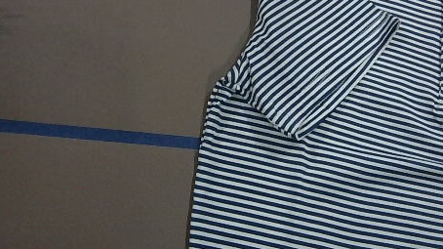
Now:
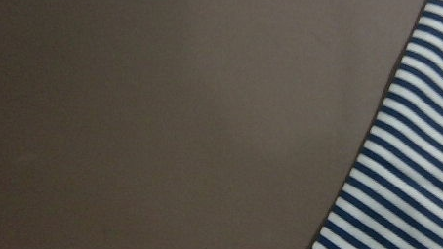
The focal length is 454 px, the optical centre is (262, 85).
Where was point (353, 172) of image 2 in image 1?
out of view
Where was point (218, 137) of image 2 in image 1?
out of view
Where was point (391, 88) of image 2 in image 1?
out of view
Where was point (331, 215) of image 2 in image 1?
out of view
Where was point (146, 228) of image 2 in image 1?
out of view
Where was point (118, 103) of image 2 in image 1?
out of view
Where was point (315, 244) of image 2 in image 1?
out of view
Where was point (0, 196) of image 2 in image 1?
out of view
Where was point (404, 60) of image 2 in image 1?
out of view
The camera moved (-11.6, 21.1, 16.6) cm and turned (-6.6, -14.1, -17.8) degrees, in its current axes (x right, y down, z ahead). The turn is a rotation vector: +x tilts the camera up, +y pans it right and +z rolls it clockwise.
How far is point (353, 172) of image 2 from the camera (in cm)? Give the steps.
In image 1: out of view, so can't triangulate
Depth ≈ 17.8 cm
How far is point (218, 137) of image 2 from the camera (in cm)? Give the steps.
In image 1: out of view, so can't triangulate
Depth ≈ 18.0 cm
